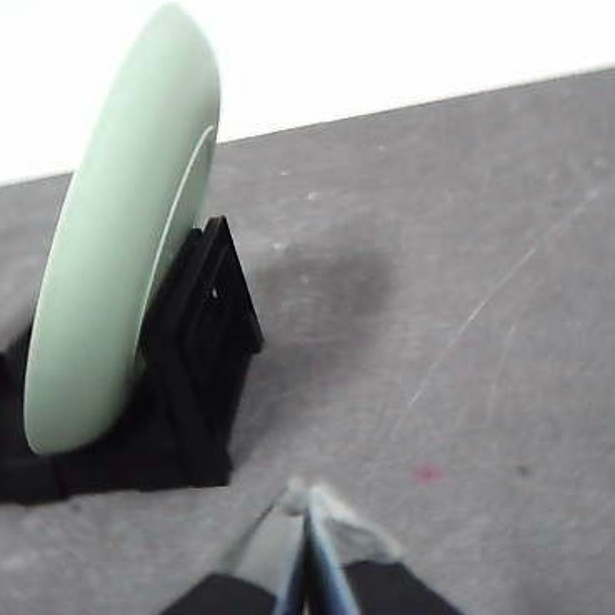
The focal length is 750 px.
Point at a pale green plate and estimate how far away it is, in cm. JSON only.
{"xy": [137, 187], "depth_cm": 25.4}
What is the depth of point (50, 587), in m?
0.304
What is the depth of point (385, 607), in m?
0.088
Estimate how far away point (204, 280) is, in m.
0.344
